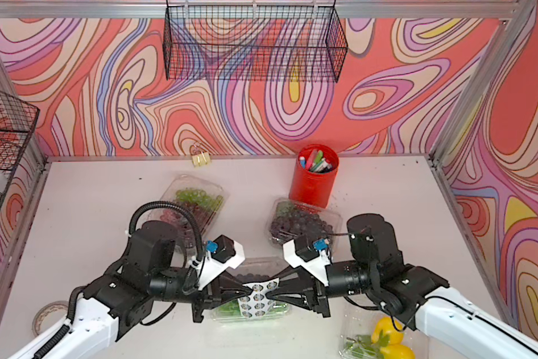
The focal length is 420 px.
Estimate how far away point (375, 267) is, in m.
0.621
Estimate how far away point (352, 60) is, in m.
1.029
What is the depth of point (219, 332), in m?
0.909
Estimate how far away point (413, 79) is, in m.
1.086
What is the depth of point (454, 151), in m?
1.195
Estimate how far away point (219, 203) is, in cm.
109.9
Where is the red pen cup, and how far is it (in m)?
(315, 170), 1.059 m
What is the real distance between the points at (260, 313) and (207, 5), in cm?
64.4
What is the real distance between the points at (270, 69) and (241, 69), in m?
0.075
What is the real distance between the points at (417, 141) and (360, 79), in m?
0.313
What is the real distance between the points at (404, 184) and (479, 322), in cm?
74.9
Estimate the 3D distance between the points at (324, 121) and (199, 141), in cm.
36.0
